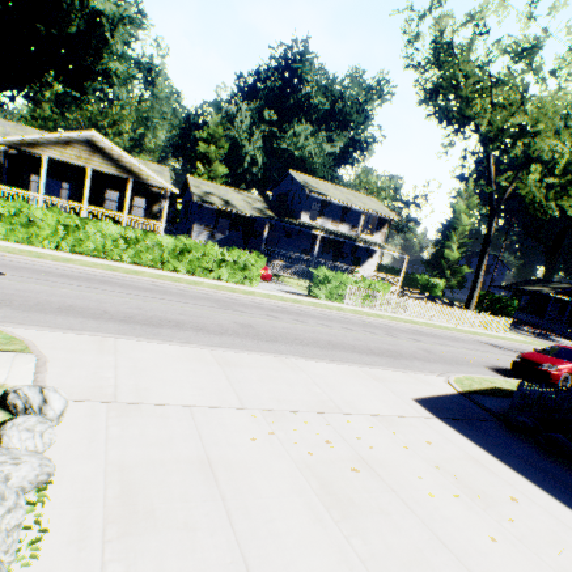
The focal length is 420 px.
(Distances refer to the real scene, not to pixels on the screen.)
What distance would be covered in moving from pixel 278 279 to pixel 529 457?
2536cm

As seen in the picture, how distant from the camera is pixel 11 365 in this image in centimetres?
682

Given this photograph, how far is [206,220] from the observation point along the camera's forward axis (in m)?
39.6

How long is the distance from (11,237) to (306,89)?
5165 centimetres

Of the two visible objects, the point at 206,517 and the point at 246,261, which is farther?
the point at 246,261

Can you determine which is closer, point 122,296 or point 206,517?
point 206,517

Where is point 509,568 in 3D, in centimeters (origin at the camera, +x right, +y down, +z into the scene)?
(263, 331, 445)

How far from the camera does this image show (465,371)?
15.1m

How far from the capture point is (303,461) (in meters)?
5.92

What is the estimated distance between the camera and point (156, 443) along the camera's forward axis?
18.3 ft

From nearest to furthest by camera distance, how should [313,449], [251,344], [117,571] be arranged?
[117,571] → [313,449] → [251,344]

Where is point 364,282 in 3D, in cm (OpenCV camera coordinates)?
(497, -15, 2636)

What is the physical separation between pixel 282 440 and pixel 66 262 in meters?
14.5

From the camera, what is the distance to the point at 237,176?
69.4 metres

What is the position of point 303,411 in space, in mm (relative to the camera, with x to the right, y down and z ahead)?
(331, 2418, 7766)

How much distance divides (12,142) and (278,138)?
38527mm

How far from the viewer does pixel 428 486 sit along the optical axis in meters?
5.96

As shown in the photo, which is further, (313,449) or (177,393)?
(177,393)

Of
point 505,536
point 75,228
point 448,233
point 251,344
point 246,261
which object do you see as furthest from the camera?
point 448,233

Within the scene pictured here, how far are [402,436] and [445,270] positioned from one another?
213 feet

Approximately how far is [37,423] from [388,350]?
41.3 feet

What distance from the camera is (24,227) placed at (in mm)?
19539

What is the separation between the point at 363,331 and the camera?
18.2 meters
